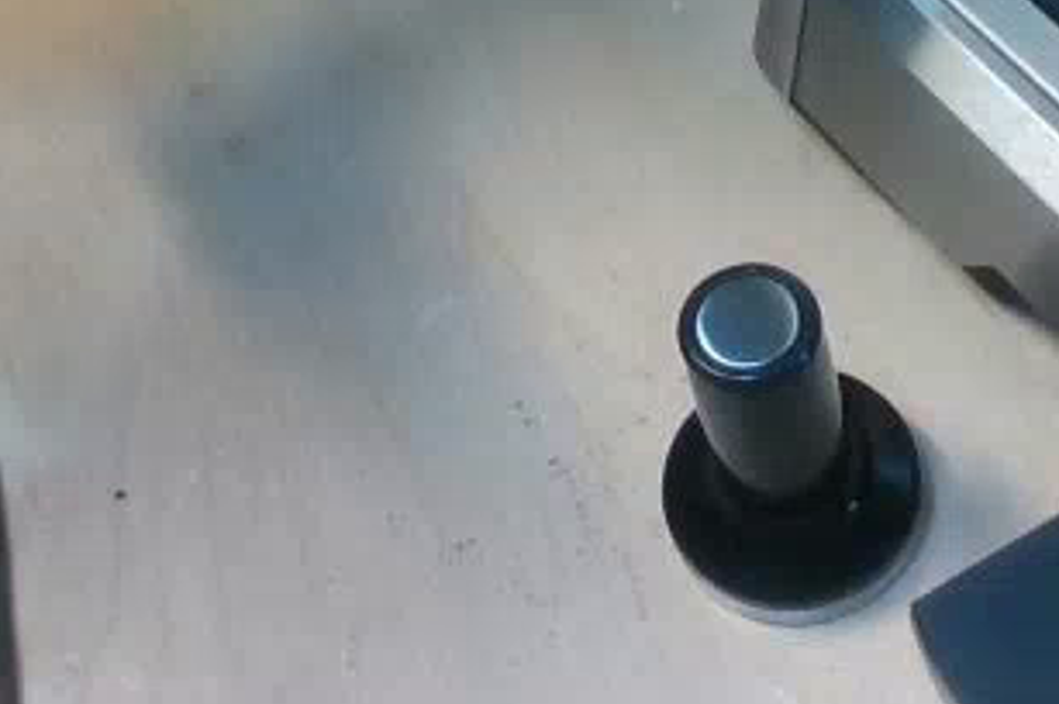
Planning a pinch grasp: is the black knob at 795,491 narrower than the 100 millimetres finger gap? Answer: yes
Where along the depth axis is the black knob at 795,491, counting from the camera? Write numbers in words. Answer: three hundred eighty-seven millimetres
